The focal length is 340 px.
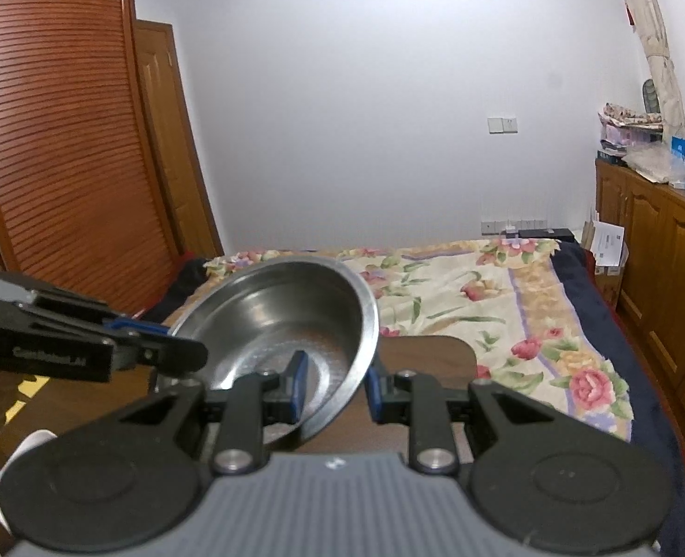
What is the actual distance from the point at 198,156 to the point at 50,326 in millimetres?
2503

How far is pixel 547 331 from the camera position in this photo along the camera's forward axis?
76.5 centimetres

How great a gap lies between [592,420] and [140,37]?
2769mm

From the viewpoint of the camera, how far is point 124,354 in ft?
0.47

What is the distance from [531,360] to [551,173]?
149.9cm

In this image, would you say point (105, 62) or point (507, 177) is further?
point (507, 177)

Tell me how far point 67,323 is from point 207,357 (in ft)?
0.28

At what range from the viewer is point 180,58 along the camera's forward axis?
6.335 ft

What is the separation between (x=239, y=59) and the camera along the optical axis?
1.86 metres

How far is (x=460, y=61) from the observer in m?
1.56

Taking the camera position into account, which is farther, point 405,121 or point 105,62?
point 405,121

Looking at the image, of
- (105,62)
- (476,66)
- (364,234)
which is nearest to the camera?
(105,62)

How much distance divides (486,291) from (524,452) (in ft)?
3.36

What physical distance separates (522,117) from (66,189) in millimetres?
2155

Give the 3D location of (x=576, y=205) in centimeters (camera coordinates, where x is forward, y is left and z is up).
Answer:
(171.1, -142.1, 43.7)

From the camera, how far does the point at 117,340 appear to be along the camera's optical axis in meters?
0.14

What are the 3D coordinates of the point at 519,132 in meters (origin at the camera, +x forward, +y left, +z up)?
(1.645, -1.010, 0.827)

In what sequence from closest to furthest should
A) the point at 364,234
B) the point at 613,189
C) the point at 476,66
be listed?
the point at 613,189, the point at 476,66, the point at 364,234

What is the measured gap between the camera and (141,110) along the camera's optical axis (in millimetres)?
1091

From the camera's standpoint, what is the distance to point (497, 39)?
1.43 meters

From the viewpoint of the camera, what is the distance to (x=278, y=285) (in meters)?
0.21

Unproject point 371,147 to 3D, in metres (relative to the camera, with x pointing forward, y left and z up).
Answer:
(1.934, -0.174, 0.769)

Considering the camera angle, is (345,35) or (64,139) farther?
(345,35)
